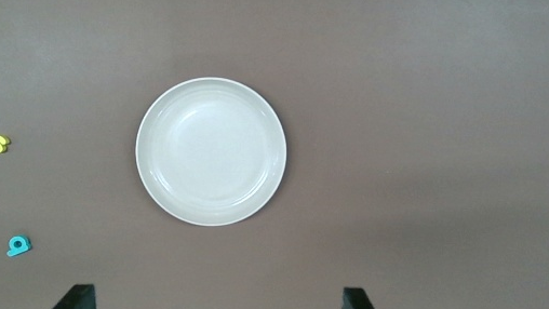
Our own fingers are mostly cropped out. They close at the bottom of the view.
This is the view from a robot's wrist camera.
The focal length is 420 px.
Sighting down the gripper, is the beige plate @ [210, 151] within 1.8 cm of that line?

No.

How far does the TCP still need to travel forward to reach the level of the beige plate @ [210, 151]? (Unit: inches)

16 in.

